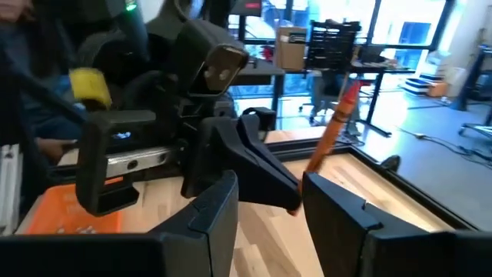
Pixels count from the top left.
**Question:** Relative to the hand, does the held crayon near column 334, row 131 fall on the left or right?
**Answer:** right

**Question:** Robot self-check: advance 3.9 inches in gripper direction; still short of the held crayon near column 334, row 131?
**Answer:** no

